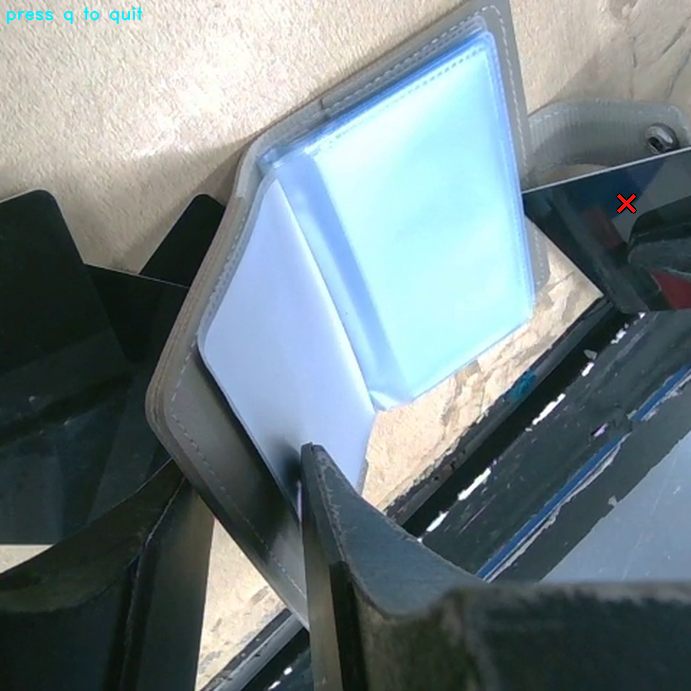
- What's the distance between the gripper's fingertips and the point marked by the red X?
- 13.2 cm
